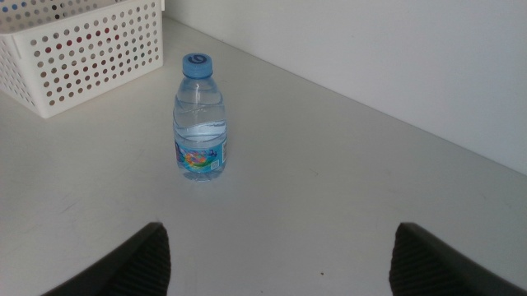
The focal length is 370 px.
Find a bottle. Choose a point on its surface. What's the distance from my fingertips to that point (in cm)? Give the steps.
Where the fingertips would meet: pixel (284, 246), depth ~ 11.9 cm
Bottle: pixel (200, 122), depth ~ 42.5 cm
Ahead = object depth - fingertip depth = 42.5 - 11.9 = 30.6 cm
Right of the fingertips ~ -7.8 cm
Down from the fingertips ~ -6.0 cm
Distance = sqrt(ahead**2 + right**2 + down**2) = sqrt(30.6**2 + (-7.8)**2 + (-6.0)**2) = 32.1 cm
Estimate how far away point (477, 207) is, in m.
0.492
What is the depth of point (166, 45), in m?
0.782
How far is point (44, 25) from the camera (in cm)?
48.2
